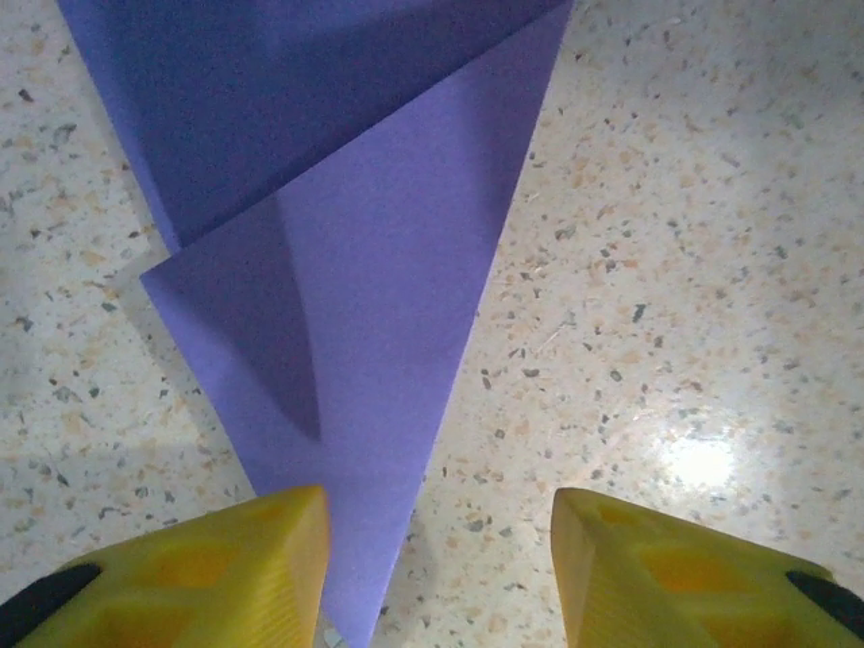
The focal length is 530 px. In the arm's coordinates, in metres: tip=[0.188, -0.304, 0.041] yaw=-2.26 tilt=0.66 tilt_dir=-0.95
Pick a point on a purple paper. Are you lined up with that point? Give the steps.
Purple paper: at (319, 313)
Going straight down, the gripper lands at: (422, 498)
Offset right in the picture ≈ -0.023 m
Offset up in the picture ≈ 0.039 m
Picture right, in the arm's axes = (cos(yaw), sin(yaw)) = (cos(-2.26), sin(-2.26)) = (-0.636, -0.772)
Picture up, in the arm's axes = (-sin(yaw), cos(yaw)) = (0.772, -0.636)
Move = offset right * picture right + offset up * picture up = -0.023 * (-0.636, -0.772) + 0.039 * (0.772, -0.636) = (0.045, -0.007) m
Target = tip + move = (0.188, -0.304) + (0.045, -0.007) = (0.233, -0.311) m
Distance to move = sqrt(0.045^2 + (-0.007)^2) = 0.046 m
Lined up (within 0.02 m)? 0.046 >= 0.02, so no
